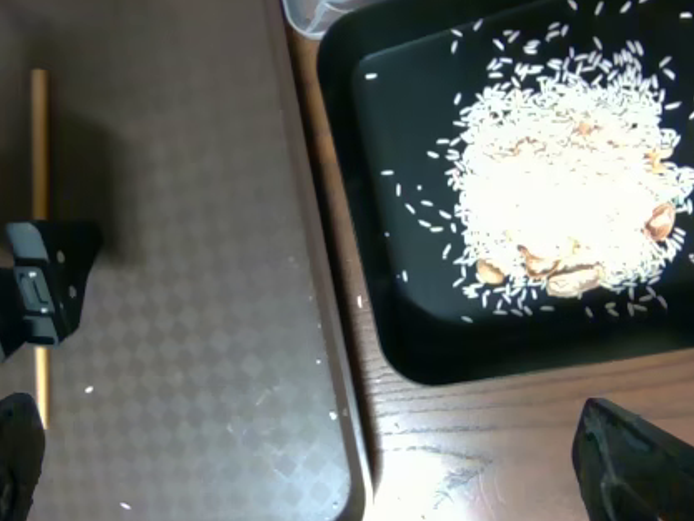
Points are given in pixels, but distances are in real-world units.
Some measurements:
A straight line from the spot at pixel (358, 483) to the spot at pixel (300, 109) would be 216mm long.
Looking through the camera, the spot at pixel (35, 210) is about 345mm away.
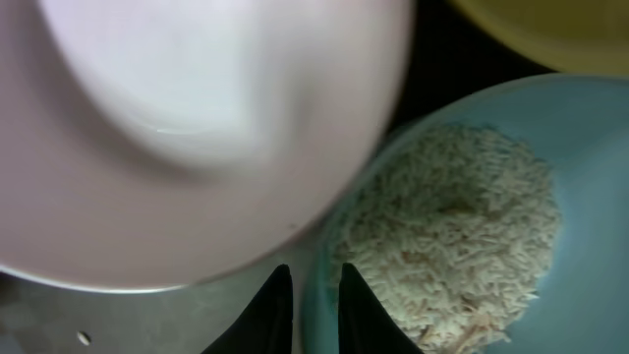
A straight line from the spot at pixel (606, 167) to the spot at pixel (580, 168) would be 7mm long.
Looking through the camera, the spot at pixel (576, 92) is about 98mm away.
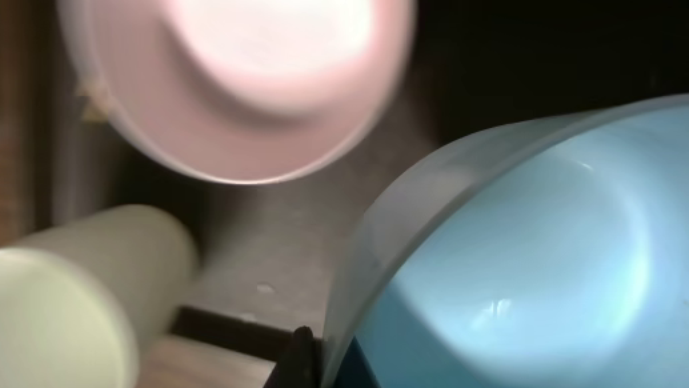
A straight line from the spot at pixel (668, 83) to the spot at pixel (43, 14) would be 281mm long.
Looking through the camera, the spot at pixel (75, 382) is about 170mm away.
